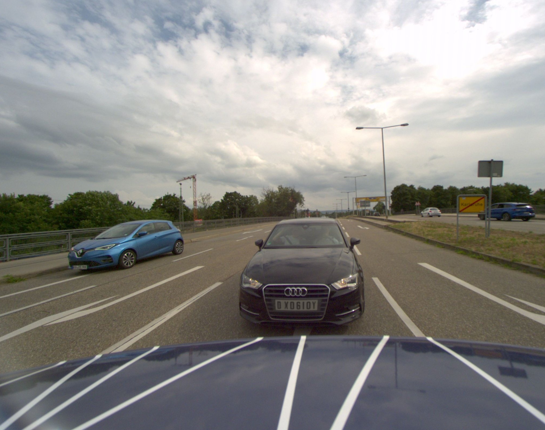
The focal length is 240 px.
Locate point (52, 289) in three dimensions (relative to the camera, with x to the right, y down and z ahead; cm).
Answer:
(-566, 195, 726)

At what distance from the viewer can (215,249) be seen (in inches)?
504

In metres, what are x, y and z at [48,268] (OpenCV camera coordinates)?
(-7.74, 1.87, 9.77)

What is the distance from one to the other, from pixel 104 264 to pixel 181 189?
33.0m

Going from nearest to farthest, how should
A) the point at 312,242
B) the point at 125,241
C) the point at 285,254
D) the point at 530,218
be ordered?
the point at 285,254
the point at 312,242
the point at 125,241
the point at 530,218

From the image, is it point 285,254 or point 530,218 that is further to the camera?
point 530,218

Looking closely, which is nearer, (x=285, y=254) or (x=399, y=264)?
(x=285, y=254)

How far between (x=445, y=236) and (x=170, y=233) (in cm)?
1210

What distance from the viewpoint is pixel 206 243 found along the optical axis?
15762 mm

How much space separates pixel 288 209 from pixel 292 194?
4.56 m

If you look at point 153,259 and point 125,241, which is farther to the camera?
point 153,259

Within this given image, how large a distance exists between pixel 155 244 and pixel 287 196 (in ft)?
204

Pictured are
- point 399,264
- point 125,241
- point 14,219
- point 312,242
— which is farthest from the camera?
point 14,219

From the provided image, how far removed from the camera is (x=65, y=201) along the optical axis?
7361 cm

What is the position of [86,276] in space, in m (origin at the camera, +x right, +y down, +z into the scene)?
(-5.76, 1.95, 8.62)

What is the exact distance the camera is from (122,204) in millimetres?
77966

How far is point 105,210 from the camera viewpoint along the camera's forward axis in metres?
72.8

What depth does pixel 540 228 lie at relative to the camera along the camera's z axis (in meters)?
12.0

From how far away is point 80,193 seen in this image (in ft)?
289

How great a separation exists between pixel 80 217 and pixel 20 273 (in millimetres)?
75598

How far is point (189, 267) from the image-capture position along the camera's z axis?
29.0ft

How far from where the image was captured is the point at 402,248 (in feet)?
31.1

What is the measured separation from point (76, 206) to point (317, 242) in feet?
281
